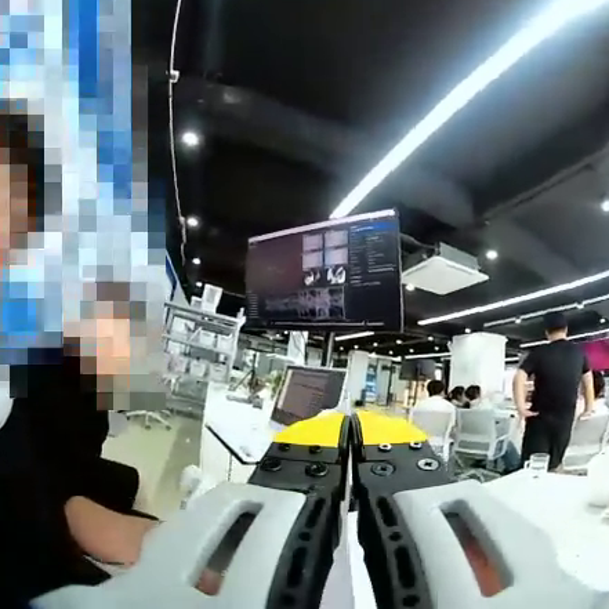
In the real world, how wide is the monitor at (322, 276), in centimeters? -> Probably around 33.5cm.
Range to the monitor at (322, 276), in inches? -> Approximately 35.4in.
